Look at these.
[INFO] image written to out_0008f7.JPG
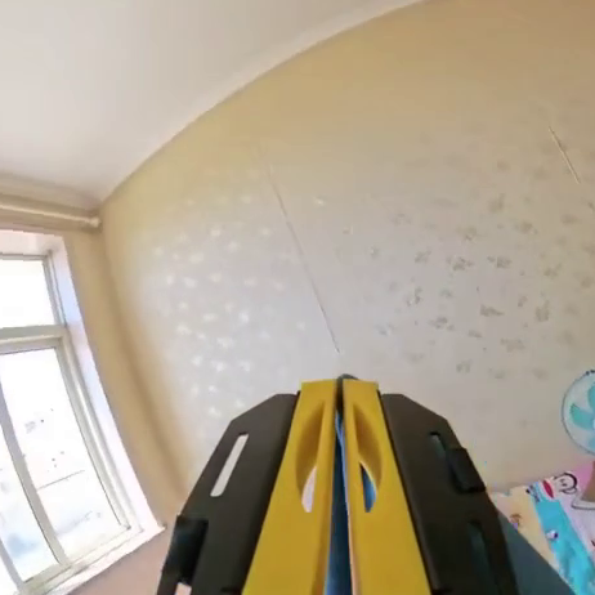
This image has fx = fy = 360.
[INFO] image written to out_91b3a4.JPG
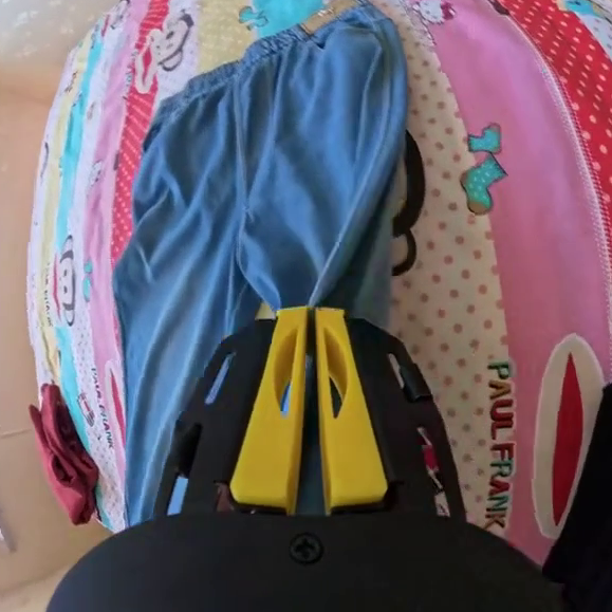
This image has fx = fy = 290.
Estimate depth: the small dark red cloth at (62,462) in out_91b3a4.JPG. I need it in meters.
about 0.464 metres
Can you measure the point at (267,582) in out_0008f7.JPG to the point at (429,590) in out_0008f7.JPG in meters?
about 0.031 metres
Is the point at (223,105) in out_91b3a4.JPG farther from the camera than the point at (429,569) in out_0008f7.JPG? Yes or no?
yes
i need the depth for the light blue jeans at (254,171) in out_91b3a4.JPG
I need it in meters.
about 0.280 metres
